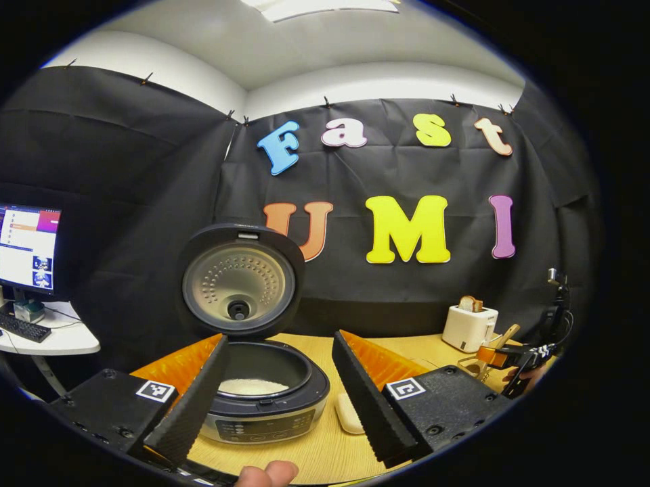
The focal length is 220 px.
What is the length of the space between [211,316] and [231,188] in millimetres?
843

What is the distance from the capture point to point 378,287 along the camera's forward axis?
2.528ft

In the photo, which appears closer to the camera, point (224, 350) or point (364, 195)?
point (224, 350)

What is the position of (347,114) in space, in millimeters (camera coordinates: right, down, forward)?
(147, -736, 911)

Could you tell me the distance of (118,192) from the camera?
1.691ft

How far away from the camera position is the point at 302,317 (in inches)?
31.91

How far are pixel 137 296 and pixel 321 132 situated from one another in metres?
1.198

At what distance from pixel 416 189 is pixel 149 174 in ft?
3.600

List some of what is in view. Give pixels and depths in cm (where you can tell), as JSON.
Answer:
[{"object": "spoon", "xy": [507, 336]}, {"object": "small white dish", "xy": [349, 414]}, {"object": "rice cooker", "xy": [259, 406], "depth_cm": 16.5}, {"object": "monitor", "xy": [17, 247]}]

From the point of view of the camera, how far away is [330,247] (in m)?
0.835

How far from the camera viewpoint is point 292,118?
0.995 m

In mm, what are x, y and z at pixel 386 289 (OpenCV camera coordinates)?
(233, 189, 765)

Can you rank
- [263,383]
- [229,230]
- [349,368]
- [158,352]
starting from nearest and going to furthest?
[349,368] → [229,230] → [263,383] → [158,352]

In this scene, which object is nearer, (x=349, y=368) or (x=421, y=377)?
(x=421, y=377)

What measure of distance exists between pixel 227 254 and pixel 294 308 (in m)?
0.174

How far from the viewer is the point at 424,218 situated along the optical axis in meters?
0.754

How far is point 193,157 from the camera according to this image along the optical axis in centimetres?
82.6

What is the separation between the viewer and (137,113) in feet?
1.585
